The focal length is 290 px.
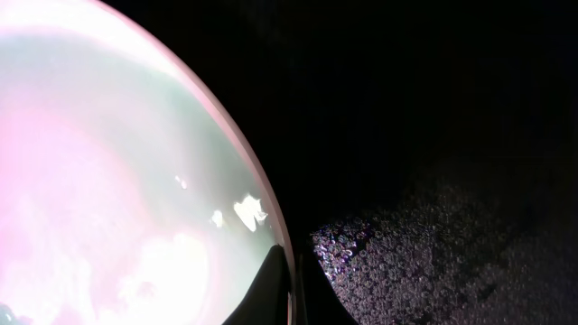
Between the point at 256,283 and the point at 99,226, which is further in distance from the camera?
the point at 99,226

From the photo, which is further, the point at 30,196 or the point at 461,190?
the point at 30,196

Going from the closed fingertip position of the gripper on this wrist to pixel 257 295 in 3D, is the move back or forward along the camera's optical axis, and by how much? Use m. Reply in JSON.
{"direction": "back", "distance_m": 0.032}

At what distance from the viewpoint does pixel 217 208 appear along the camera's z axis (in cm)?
10.8

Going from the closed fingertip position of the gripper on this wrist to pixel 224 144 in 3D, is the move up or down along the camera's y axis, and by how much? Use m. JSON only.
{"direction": "up", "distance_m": 0.040}

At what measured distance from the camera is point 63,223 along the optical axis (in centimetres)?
12.2

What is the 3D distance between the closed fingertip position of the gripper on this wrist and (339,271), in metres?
0.025

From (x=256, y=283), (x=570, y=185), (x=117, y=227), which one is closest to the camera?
(x=256, y=283)

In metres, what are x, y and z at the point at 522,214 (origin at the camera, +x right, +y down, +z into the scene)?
(0.075, 0.017, 0.093)

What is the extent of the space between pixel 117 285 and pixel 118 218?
33 millimetres

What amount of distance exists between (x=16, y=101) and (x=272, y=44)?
101 mm

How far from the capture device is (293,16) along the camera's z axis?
0.088m

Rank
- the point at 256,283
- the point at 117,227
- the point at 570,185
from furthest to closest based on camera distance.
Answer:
the point at 117,227 > the point at 570,185 > the point at 256,283

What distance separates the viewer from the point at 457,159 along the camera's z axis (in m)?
0.092

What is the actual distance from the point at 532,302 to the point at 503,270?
0.053 feet

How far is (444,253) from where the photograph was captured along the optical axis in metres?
0.100

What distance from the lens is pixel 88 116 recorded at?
107 millimetres

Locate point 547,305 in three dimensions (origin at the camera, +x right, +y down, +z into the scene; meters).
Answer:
(0.089, 0.049, 0.100)

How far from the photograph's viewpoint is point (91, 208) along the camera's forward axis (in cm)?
11.7

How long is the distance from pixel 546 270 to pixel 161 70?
14.5 cm

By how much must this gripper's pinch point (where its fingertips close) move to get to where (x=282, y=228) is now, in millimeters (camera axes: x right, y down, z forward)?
(-1, -11, 8)

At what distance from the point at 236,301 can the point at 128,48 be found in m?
0.102

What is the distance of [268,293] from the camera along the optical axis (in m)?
0.063

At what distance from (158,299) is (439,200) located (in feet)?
0.383

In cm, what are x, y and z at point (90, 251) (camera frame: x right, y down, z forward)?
(-8.3, 3.8, 12.3)

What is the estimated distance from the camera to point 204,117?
0.100 m
